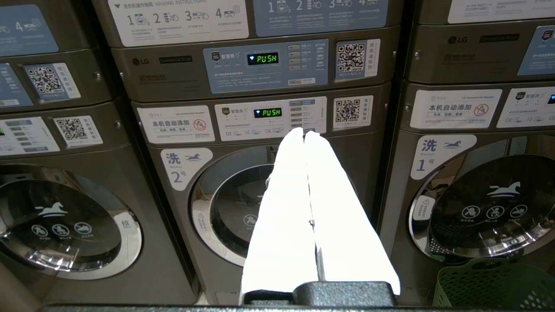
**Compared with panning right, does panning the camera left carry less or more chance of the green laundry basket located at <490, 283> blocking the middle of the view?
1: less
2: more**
1: less

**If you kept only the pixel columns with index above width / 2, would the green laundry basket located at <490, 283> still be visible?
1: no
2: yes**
2: yes

